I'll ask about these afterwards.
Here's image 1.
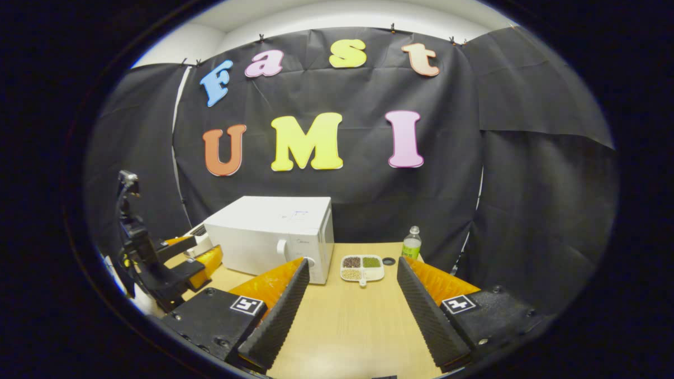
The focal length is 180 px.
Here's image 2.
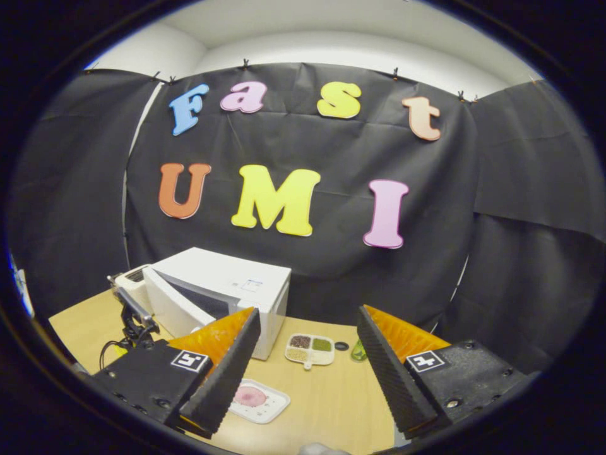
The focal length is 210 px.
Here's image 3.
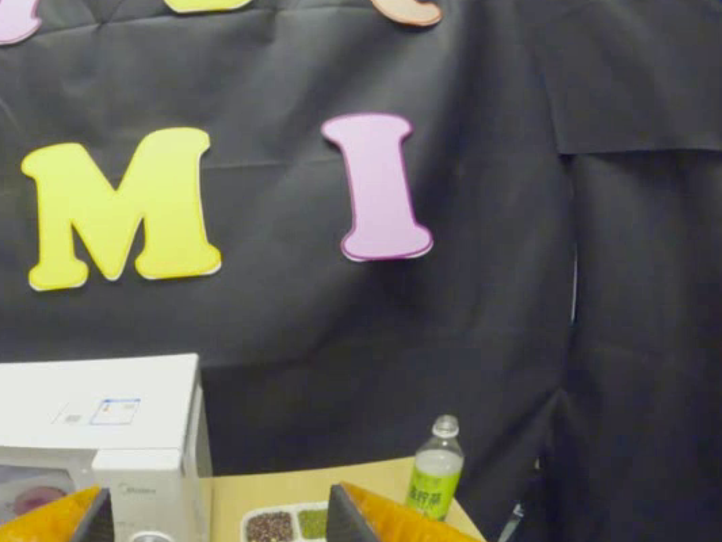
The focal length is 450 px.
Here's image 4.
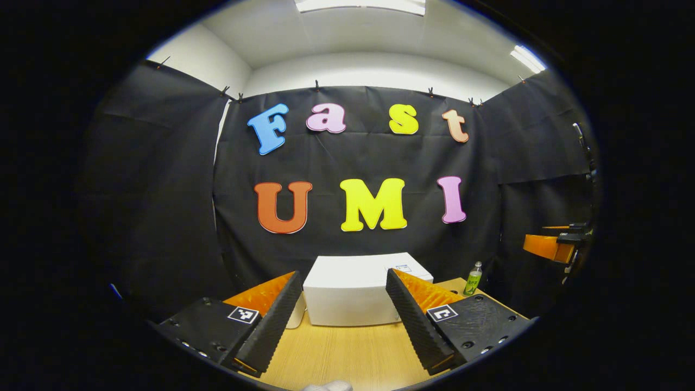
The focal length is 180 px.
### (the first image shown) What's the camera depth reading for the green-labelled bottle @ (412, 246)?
I'd say 20 in.

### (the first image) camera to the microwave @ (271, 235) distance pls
Depth: 18 in.

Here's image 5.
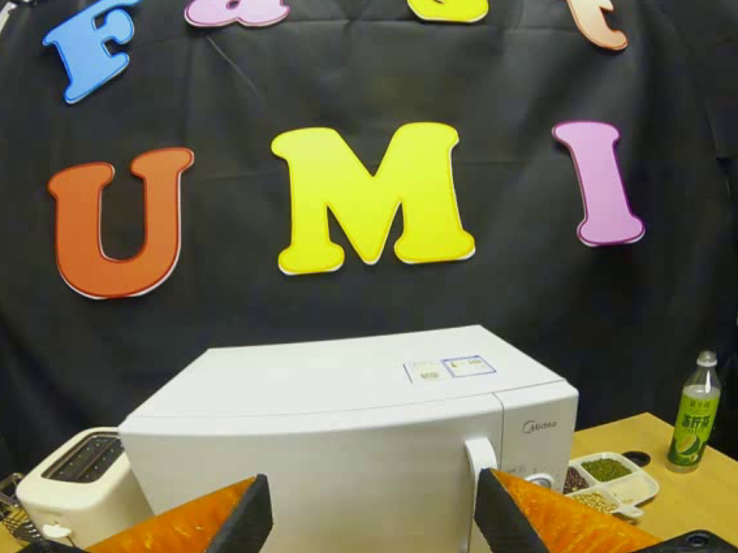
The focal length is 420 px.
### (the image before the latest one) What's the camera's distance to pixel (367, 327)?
The depth is 18 in.

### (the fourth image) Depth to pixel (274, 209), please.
The camera is 33 in from pixel (274, 209).

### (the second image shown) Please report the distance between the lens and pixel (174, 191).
Maybe 33 in.

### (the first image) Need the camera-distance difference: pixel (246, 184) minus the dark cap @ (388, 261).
10 in more distance.

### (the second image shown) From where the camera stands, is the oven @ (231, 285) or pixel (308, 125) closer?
It's the oven @ (231, 285).

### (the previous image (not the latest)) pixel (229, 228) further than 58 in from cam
No

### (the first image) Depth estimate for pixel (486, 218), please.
Pixel (486, 218) sits about 26 in away.

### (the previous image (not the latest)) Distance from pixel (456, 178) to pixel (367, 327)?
Roughly 38 in in a straight line.

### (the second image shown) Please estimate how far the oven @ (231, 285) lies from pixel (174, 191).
About 27 in.

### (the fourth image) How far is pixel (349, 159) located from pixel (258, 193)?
Straight line: 20 in.

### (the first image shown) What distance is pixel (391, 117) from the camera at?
Its depth is about 29 in.

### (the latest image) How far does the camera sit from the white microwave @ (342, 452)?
Around 12 in.

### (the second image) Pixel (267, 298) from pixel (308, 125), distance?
Around 31 in, point to point.

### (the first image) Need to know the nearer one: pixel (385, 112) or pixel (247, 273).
It's pixel (247, 273).

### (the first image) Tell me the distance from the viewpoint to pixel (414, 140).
The depth is 29 in.

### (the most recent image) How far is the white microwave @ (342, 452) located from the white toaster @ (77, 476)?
It comes to 12 in.

